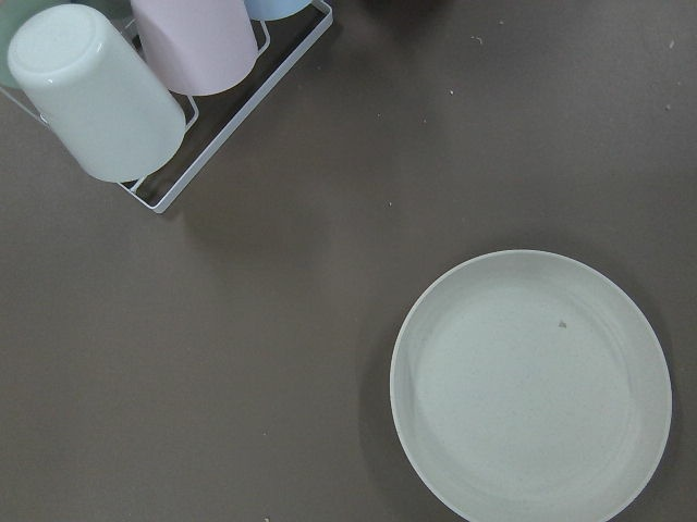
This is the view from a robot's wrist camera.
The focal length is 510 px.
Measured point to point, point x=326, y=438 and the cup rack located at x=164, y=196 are 228 millimeters apart.
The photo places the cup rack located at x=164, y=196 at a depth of 406 millimeters.
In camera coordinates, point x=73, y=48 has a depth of 261 millimeters.
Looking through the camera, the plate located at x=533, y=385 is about 379 millimeters away.
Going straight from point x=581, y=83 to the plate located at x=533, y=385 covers 255 millimeters.
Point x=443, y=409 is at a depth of 377 millimeters.
